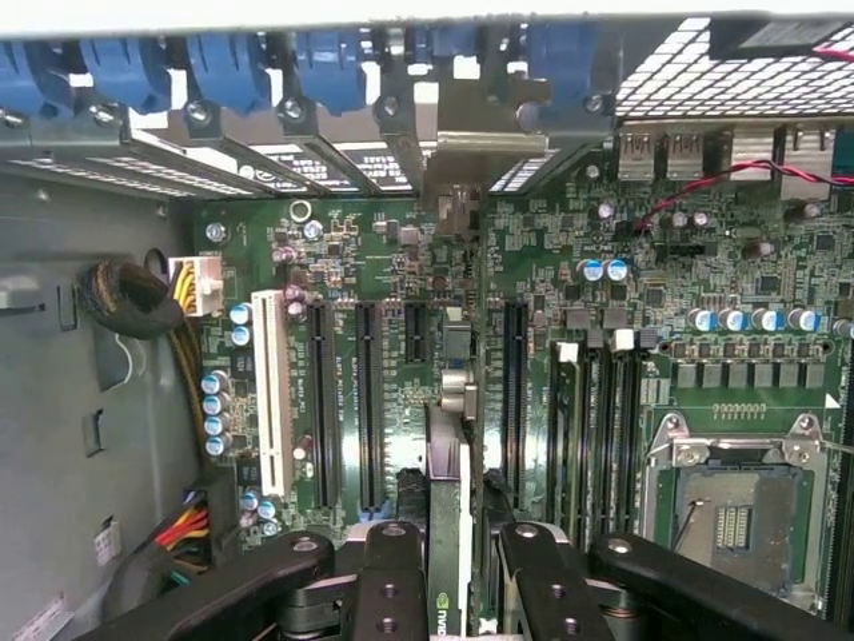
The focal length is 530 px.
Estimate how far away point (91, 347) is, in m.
0.17
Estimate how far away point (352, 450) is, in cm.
22.9
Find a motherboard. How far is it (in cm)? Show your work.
Pixel: (645, 383)
Endpoints: (206, 404), (845, 392)
Apparent size = √((845 − 206)² + (404 − 392)²) = 639 px
Actual size ≈ 27.0 cm
Depth = focal length × actual size / apparent size = 530 × 27.0 / 639 = 22.4 cm
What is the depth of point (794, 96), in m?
0.15
